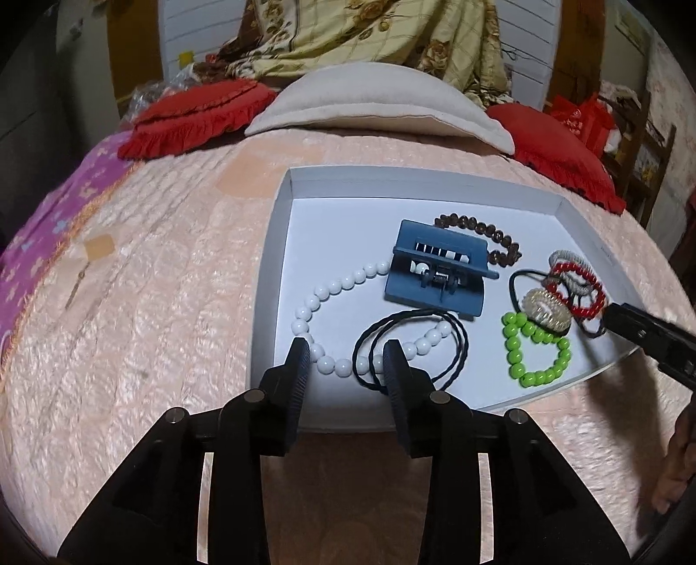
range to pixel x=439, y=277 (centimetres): 15.5
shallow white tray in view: 1
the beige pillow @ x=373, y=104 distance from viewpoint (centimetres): 33.2
